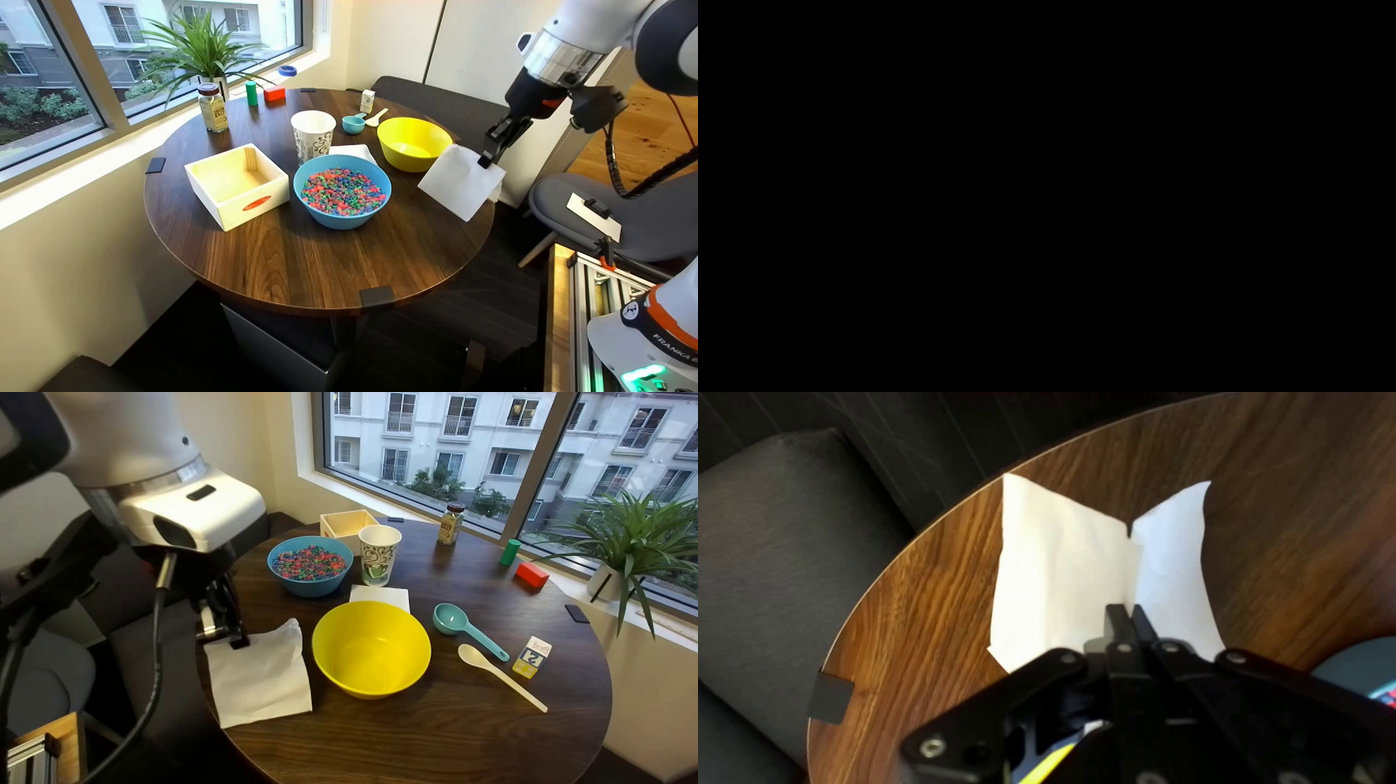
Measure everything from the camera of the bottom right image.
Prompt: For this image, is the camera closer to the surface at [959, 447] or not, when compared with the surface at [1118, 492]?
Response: no

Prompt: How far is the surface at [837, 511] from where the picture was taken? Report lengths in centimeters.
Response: 97.3 cm

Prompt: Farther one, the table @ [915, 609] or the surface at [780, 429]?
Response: the surface at [780, 429]

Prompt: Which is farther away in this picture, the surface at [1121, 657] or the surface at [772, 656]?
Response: the surface at [772, 656]

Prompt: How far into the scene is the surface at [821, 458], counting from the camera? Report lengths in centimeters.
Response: 96.7 cm

